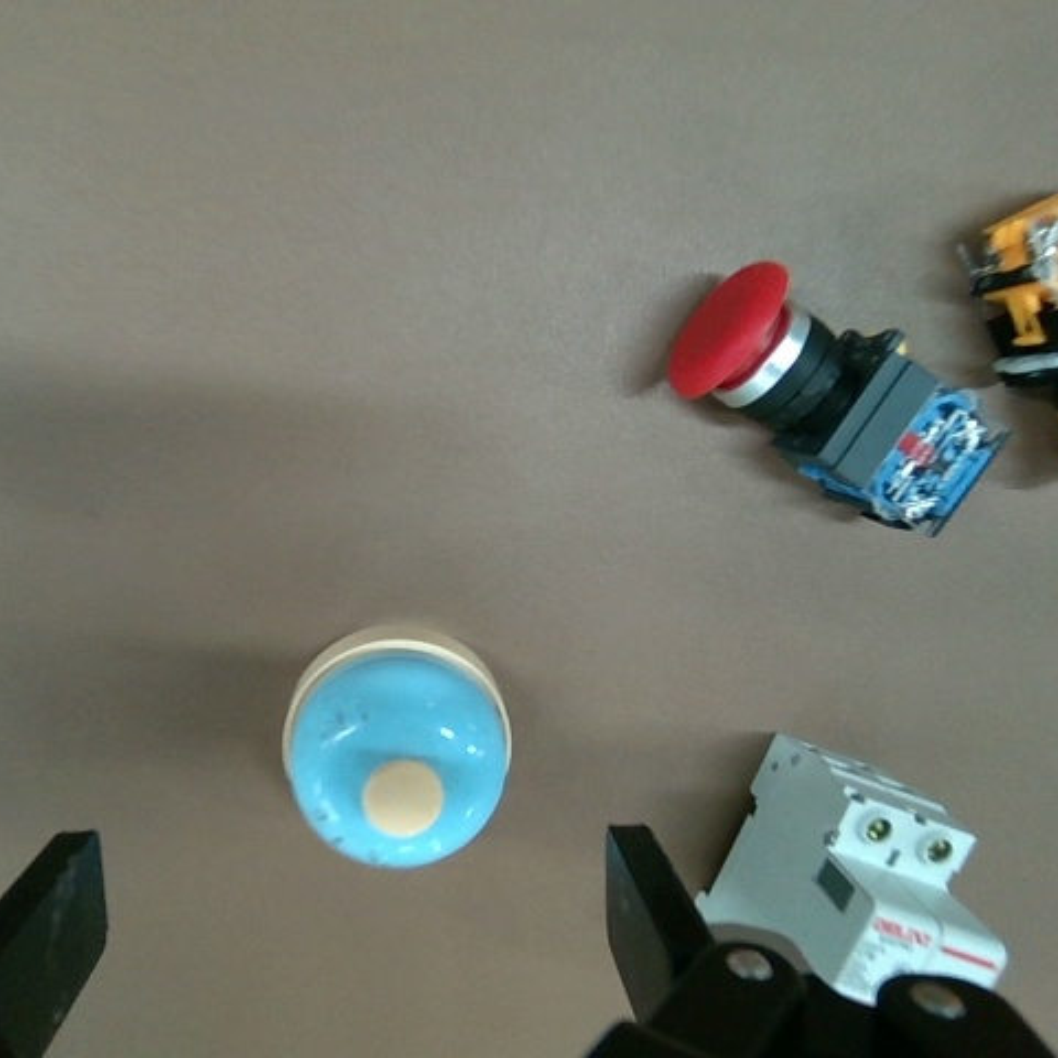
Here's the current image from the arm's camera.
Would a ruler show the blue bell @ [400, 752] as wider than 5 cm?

Yes.

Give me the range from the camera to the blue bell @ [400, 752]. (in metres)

0.212 m.

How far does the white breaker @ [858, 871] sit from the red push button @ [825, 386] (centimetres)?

12.0 cm.

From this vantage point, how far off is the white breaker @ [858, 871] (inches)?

8.3 in.

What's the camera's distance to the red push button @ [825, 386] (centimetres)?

20.6 cm.

